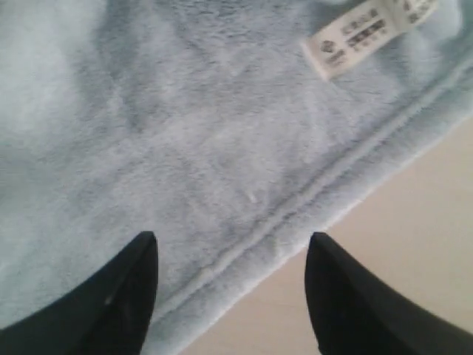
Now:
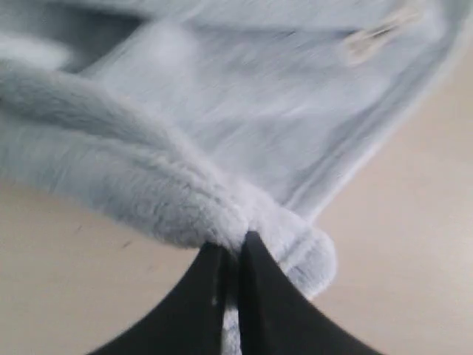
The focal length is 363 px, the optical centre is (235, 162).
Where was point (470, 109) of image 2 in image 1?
out of view
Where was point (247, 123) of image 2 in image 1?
[311, 110]
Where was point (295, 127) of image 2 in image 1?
[381, 111]
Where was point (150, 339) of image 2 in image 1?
on the gripper
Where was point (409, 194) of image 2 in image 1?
out of view
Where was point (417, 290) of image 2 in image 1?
out of view
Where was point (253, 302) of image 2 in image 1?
on the gripper
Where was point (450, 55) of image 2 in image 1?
out of view
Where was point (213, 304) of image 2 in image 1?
on the gripper
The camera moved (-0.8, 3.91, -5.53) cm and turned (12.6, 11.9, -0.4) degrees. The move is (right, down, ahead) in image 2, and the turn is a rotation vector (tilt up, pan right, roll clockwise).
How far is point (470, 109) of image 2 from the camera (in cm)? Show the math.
In image 1: out of view, so can't triangulate
Depth ~ 27.2 cm
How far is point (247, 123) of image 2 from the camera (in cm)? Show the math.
In image 1: (311, 110)
Lens distortion: small
With the camera's turn undone = (311, 110) rotated by (-12.6, -11.9, 0.4) degrees = (234, 191)
Shift in y = 191 - 123 = 68 px
Pixels from centre = 191 - 162 = 29 px
Depth = (focal length * move down - pixels from centre * move ahead) / shift = (363 * 3.91 - 29 * (-5.53)) / 68 = (1419.33 - (-160.37)) / 68 = 1579.7 / 68 = 23.2 cm
